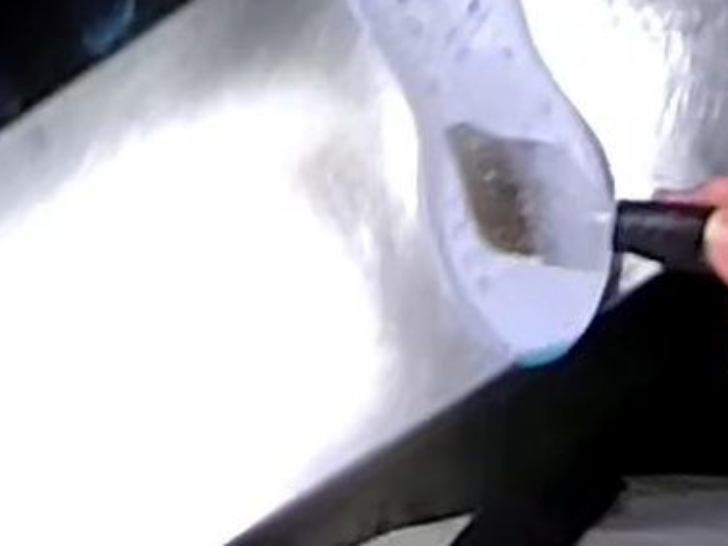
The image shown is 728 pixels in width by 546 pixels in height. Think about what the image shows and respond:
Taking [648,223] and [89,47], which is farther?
[89,47]

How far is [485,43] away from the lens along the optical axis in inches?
28.22

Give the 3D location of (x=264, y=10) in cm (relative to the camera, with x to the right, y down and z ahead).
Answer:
(-4.8, -12.7, 75.3)

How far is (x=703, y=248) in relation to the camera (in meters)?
0.419

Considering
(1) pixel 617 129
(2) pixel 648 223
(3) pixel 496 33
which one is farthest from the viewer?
(1) pixel 617 129

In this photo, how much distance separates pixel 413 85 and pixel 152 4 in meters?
0.166

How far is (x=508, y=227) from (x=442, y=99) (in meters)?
0.285

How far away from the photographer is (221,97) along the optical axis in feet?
2.476

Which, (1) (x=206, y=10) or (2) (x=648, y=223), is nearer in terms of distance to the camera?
(2) (x=648, y=223)

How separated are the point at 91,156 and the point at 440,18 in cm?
18.9

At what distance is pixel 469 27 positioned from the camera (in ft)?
2.358

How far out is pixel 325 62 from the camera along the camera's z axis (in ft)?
2.433

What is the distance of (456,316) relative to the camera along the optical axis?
72.0cm

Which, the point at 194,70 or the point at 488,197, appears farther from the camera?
the point at 194,70

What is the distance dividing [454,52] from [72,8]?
0.719 ft

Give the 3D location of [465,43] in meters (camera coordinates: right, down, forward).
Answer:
(0.048, -0.107, 0.716)

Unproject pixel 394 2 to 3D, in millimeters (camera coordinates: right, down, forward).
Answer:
(15, -126, 720)

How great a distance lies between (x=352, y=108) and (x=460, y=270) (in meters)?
0.100

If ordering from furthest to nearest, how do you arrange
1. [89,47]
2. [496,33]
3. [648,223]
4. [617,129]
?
[617,129]
[89,47]
[496,33]
[648,223]

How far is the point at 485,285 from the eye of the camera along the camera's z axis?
2.305ft

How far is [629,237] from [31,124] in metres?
0.428

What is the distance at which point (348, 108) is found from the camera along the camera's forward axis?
0.743m

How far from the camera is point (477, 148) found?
44.0 centimetres
